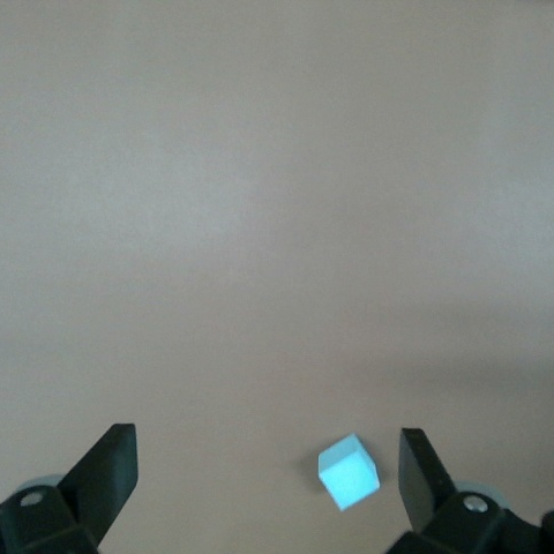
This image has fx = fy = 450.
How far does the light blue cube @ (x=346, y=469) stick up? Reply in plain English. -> The light blue cube @ (x=346, y=469) stands 6.1 centimeters high.
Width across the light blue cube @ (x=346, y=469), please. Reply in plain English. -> The width of the light blue cube @ (x=346, y=469) is 7.1 centimeters.
